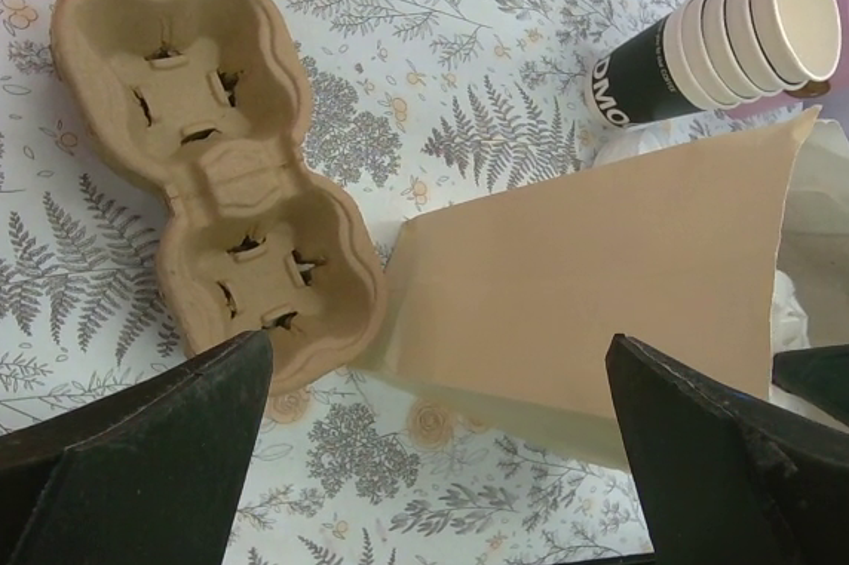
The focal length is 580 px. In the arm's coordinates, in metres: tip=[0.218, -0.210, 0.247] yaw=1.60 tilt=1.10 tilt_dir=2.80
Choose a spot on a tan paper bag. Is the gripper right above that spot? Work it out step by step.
Tan paper bag: at (653, 248)
Spot straight below the gripper: (215, 344)
Error right in the picture ≈ 0.091 m
Error up in the picture ≈ 0.035 m
Picture right, in the arm's axes = (cos(yaw), sin(yaw)) = (cos(1.60), sin(1.60)) = (-0.029, 1.000)
Picture up, in the arm's axes = (-sin(yaw), cos(yaw)) = (-1.000, -0.029)
Move = error right × picture right + error up × picture up = 0.091 × (-0.029, 1.000) + 0.035 × (-1.000, -0.029) = (-0.038, 0.090) m
New position = tip + move = (0.218, -0.210) + (-0.038, 0.090) = (0.180, -0.120) m
Length of the move = √((-0.038)² + 0.090²) = 0.098 m
Lined up (within 0.02 m)? 0.098 ≥ 0.02, so no
